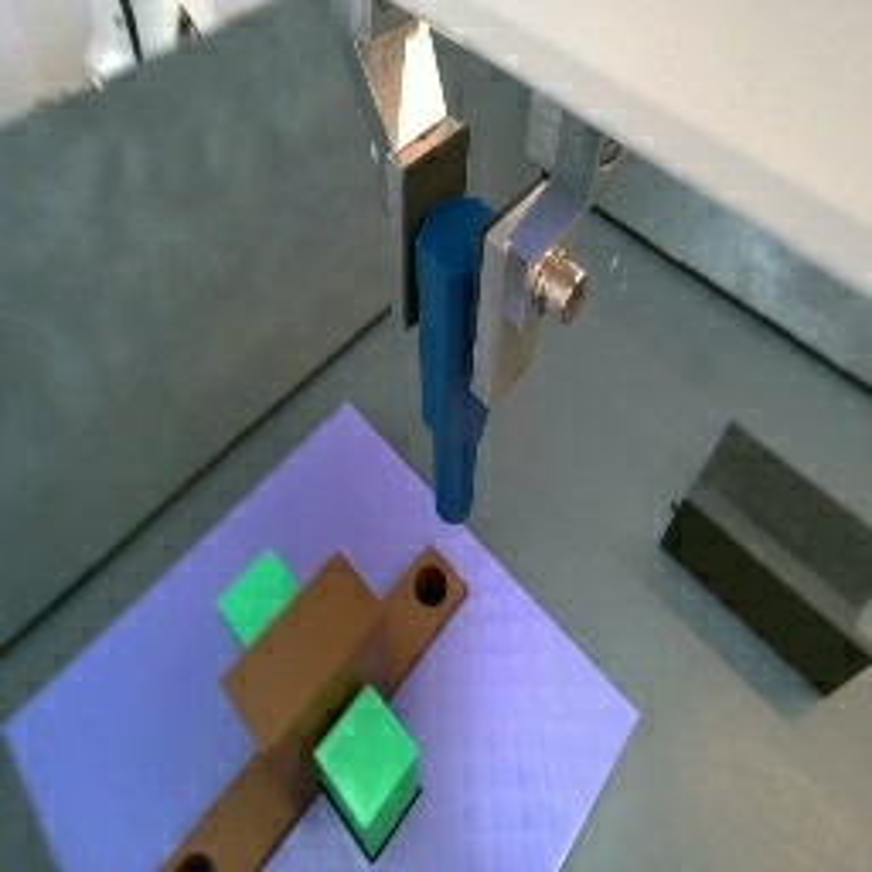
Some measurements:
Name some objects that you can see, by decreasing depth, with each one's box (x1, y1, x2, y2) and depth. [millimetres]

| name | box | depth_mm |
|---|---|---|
| black block | [661, 426, 872, 695] | 385 |
| brown wooden block | [385, 548, 467, 695] | 315 |
| purple square sheet | [3, 405, 637, 872] | 261 |
| green block | [218, 552, 300, 647] | 244 |
| brown wooden block | [164, 756, 310, 872] | 242 |
| green block | [313, 688, 419, 858] | 211 |
| brown wooden block | [221, 555, 388, 790] | 208 |

